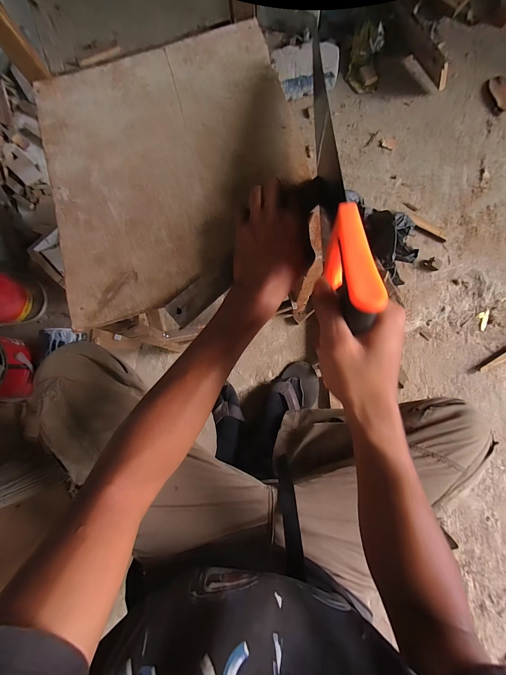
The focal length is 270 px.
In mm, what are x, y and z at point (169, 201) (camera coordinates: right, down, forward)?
(-110, -179, 353)

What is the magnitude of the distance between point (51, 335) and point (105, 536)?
608 mm

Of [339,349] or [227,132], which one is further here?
[227,132]

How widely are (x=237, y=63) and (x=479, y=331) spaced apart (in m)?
0.857

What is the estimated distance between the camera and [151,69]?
15.26 inches

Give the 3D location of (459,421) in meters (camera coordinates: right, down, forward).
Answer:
(0.351, 0.142, 0.456)

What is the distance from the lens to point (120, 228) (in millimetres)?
352

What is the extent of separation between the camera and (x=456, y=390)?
2.436ft

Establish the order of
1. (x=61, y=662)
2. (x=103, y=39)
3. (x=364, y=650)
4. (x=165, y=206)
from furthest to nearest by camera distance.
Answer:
(x=103, y=39) > (x=165, y=206) > (x=364, y=650) > (x=61, y=662)

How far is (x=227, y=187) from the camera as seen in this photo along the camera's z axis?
354 mm

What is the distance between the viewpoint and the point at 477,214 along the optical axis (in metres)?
0.763

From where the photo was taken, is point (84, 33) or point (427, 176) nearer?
point (427, 176)

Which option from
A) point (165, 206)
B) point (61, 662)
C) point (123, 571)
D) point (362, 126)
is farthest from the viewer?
point (362, 126)

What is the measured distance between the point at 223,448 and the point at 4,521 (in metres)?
0.435

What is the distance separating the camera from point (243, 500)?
41.7 cm

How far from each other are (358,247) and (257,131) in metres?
0.273

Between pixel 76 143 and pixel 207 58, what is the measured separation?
0.735 ft

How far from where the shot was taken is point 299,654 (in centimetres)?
23.1

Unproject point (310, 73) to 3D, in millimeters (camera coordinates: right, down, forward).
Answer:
(171, -782, 793)

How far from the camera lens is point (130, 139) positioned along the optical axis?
0.373 m

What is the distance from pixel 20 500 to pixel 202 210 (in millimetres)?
656

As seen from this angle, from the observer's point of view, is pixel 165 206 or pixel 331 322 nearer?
pixel 331 322

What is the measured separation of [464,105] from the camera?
81.6cm
